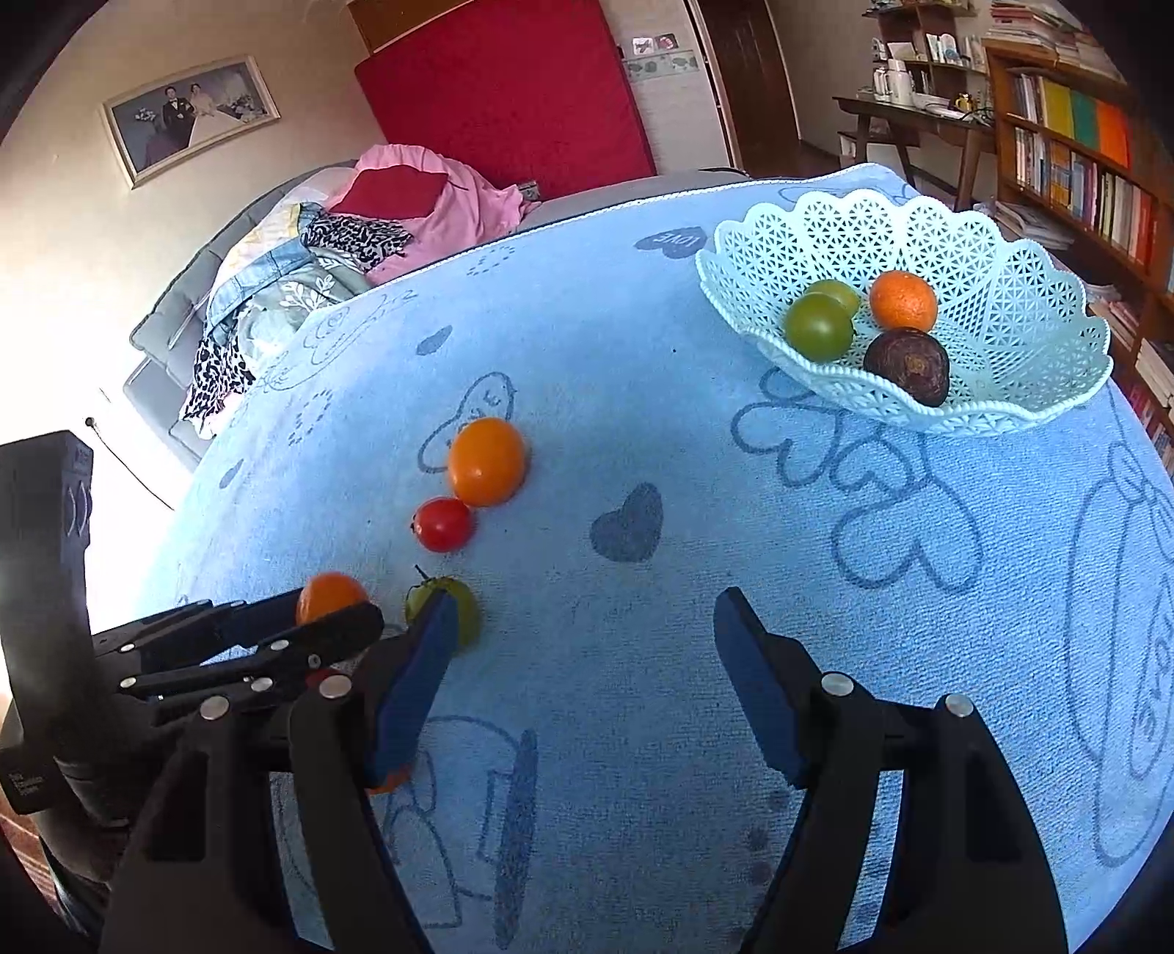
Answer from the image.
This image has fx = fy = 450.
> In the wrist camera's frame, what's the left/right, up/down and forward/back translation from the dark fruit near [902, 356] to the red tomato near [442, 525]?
19.8 centimetres left / 7.2 centimetres down / 4.4 centimetres forward.
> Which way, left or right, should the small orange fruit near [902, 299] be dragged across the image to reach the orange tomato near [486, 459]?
Left.
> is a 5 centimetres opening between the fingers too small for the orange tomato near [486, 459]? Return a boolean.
False
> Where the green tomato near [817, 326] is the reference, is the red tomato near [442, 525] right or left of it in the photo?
Left.
